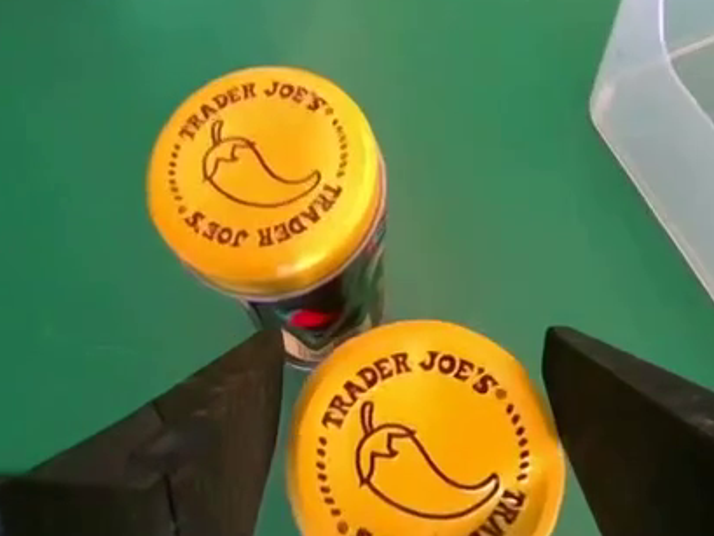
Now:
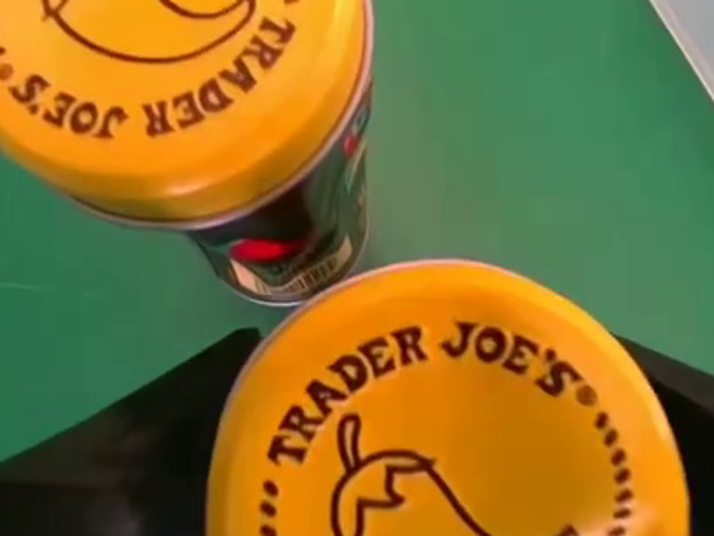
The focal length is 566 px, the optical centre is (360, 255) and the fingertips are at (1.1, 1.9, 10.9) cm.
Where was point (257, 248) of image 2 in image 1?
[309, 317]
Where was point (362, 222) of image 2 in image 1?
[380, 304]
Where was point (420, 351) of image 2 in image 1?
[407, 366]
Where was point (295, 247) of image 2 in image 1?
[333, 317]
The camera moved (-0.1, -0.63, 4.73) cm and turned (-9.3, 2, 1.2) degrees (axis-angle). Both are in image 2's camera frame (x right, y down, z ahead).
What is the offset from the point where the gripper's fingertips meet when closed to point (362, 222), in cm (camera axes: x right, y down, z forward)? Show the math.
In image 1: (380, 304)
Lens distortion: small
With the camera's turn undone = (380, 304) rotated by (9.3, -2, -1.2) degrees = (360, 212)
Parallax in y = 212 - 222 = -10 px
Pixels from centre = 212 - 255 = -43 px
Depth = (focal length × move down - pixels from centre × move ahead) / parallax = (566 × (-0.63) - (-43) × 4.73) / (-10) = (-356.58 - (-203.39)) / (-10) = -153.19 / (-10) = 15.3 cm
Right of the camera = (x - centre x) × depth / focal length = (362 - 360) × 15.3 / 566 = 0.1 cm
Down from the camera = (y - centre y) × depth / focal length = (222 - 255) × 15.3 / 566 = -0.9 cm
Offset = (right, down, depth) - fingertips = (0.1, -0.9, 15.3) - (1.1, 1.9, 10.9) = (-1.0, -2.8, 4.4) cm
Between the fingers? no
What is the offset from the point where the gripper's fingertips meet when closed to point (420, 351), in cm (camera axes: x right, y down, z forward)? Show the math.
In image 1: (407, 366)
Lens distortion: small
With the camera's turn undone = (407, 366) rotated by (9.3, -2, -1.2) degrees = (388, 272)
Parallax in y = 272 - 351 = -79 px
Pixels from centre = 272 - 255 = 17 px
Depth = (focal length × move down - pixels from centre × move ahead) / parallax = (566 × (-0.63) - 17 × 4.73) / (-79) = (-356.58 - 80.41) / (-79) = -436.99 / (-79) = 5.5 cm
Right of the camera = (x - centre x) × depth / focal length = (420 - 360) × 5.5 / 566 = 0.6 cm
Down from the camera = (y - centre y) × depth / focal length = (351 - 255) × 5.5 / 566 = 0.9 cm
Offset = (right, down, depth) - fingertips = (0.6, 0.9, 5.5) - (1.1, 1.9, 10.9) = (-0.5, -1.0, -5.4) cm
Between the fingers? no
